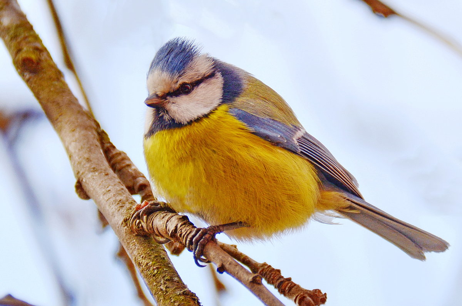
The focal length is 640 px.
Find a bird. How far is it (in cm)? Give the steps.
Position in the image: (247, 155)
Opposite edges: (148, 90), (422, 259)
Size in the image = √((422 − 148)² + (259 − 90)²) = 322 px
Actual size ≈ 10.5 cm
Distance = focal length × actual size ÷ size in the image = 640 × 10.5 ÷ 322 = 20.9 cm
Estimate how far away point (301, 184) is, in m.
0.21
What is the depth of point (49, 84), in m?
0.22
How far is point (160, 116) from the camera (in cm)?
20.9
